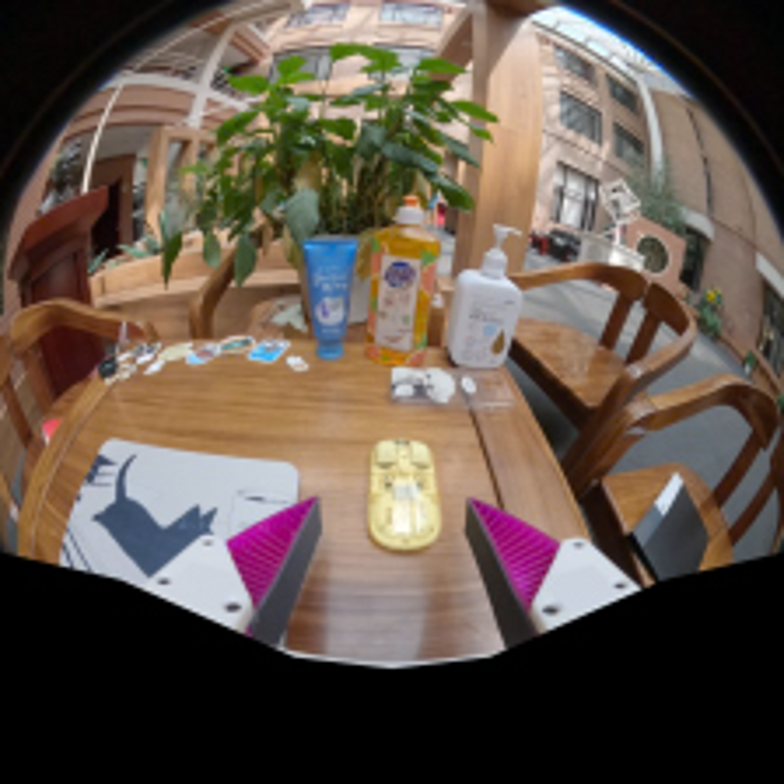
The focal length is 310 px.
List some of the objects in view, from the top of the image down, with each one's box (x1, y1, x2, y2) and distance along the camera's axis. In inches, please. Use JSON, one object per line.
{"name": "orange dish soap bottle", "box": [368, 196, 441, 368], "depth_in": 12.8}
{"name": "white pump bottle", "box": [448, 224, 522, 368], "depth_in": 14.5}
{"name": "blue squeeze tube", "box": [304, 238, 357, 360], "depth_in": 13.6}
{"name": "wooden chair", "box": [189, 248, 444, 346], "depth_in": 29.0}
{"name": "wooden chair", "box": [511, 262, 696, 480], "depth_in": 31.5}
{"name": "sticker", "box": [220, 336, 256, 354], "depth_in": 16.9}
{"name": "sticker", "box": [248, 340, 290, 364], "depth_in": 16.5}
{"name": "sticker", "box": [186, 343, 220, 364], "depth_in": 16.0}
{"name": "sticker", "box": [158, 343, 192, 360], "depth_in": 15.8}
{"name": "yellow computer mouse", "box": [368, 441, 441, 550], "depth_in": 8.8}

